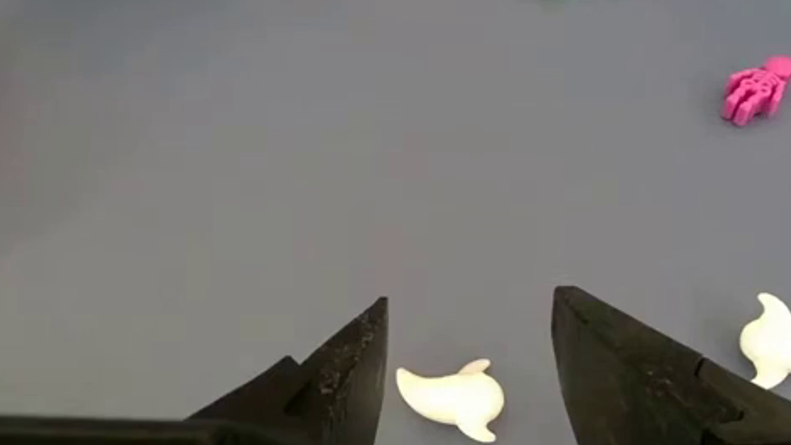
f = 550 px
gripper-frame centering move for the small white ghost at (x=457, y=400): 0.3 cm right, then 4.1 cm down.
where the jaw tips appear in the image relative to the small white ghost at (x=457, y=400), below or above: Above.
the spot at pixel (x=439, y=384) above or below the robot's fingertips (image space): Below.
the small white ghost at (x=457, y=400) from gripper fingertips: 4.9 cm.
